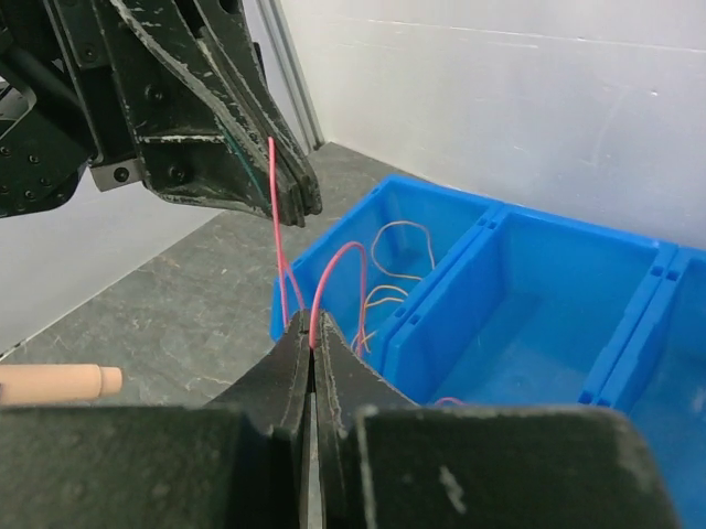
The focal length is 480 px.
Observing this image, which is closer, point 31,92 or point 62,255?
point 31,92

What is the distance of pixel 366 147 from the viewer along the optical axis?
853mm

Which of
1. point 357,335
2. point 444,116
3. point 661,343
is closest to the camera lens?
point 661,343

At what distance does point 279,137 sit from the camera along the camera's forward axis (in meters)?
0.140

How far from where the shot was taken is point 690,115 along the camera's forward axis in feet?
1.383

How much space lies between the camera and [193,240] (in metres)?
0.798

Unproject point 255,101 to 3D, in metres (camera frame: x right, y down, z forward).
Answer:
(-0.030, -0.050, 0.145)

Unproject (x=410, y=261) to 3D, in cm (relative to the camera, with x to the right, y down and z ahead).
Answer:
(7.3, -0.4, 62.3)

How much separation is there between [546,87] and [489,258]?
0.630 ft

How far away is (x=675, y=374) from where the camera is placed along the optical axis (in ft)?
1.464

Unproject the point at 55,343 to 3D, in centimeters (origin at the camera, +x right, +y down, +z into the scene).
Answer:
(-45.4, 12.0, 69.2)

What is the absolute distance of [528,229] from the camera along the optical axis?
1.592 ft

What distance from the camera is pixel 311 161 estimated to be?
2.921 feet

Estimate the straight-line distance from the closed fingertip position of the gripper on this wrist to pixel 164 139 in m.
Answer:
0.089

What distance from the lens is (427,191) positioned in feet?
1.812

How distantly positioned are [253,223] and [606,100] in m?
0.526

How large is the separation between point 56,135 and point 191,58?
0.132 meters

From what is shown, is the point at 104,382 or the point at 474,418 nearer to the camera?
the point at 474,418

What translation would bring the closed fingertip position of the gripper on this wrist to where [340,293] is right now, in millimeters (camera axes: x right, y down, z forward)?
(-4, 18, 426)

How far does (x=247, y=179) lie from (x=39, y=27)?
0.156 meters

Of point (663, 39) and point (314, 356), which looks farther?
point (663, 39)

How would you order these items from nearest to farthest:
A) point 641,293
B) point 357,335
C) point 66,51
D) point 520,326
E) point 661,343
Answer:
point 66,51, point 641,293, point 661,343, point 520,326, point 357,335

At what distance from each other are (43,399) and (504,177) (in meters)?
0.566

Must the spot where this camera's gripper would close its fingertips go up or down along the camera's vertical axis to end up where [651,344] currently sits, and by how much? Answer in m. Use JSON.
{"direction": "down", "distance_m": 0.045}

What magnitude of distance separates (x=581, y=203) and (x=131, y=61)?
52.2 cm

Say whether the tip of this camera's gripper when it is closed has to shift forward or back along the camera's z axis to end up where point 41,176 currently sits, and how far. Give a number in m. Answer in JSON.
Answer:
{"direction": "forward", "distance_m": 0.096}

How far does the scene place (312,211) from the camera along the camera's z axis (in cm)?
14.4
